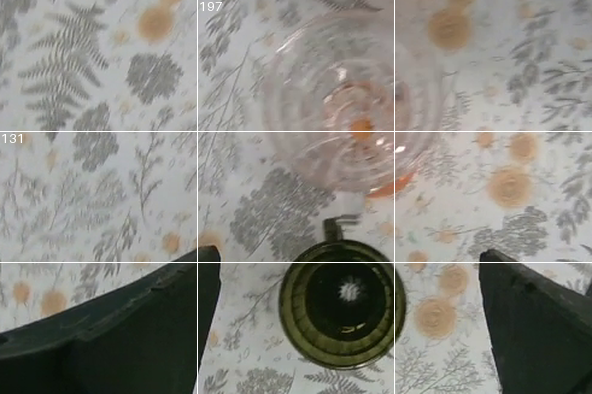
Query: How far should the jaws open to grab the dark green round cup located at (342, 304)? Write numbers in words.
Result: one hundred four millimetres
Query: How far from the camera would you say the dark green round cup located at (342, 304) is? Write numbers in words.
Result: four hundred sixty millimetres
